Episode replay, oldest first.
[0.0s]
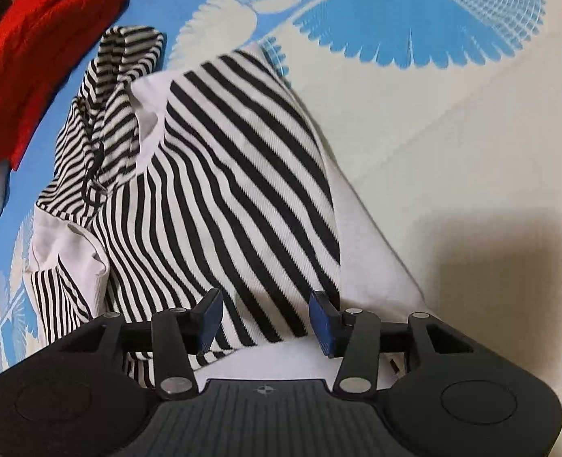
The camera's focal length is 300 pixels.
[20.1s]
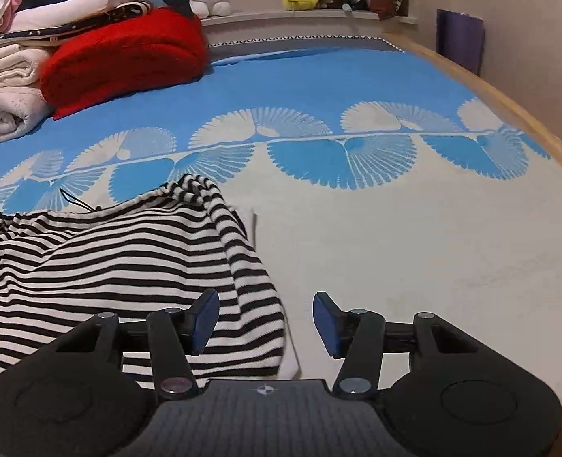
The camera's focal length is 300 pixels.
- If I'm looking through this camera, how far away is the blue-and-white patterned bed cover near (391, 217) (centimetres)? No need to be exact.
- ~38 cm.
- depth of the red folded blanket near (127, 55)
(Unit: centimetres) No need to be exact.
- ~71 cm.
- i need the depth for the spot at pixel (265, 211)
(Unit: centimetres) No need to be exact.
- ~40 cm.
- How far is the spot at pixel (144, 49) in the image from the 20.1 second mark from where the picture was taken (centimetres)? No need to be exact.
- ~71 cm.
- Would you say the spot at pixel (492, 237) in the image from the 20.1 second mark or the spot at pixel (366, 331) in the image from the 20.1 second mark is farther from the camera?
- The spot at pixel (492, 237) in the image from the 20.1 second mark.
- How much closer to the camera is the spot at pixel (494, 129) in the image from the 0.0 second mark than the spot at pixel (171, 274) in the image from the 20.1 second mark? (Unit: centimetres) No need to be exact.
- 14 cm.
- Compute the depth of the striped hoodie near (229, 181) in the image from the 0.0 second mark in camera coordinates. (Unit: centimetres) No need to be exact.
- ~21 cm.
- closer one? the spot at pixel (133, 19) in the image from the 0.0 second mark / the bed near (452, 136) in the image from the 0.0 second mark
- The bed near (452, 136) in the image from the 0.0 second mark.
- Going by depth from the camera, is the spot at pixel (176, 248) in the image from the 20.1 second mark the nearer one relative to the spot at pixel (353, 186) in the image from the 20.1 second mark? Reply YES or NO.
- YES.
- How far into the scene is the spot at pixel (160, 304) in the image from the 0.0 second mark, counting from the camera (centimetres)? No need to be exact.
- ~22 cm.
